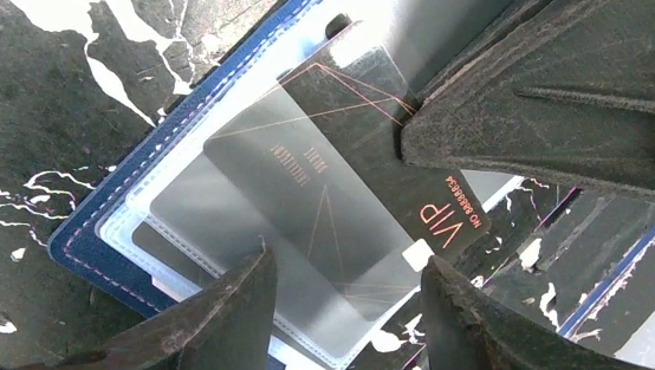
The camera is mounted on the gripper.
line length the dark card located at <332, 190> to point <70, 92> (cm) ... 7.1
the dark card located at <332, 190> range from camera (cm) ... 14.7
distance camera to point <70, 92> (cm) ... 12.4
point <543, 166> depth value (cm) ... 13.2
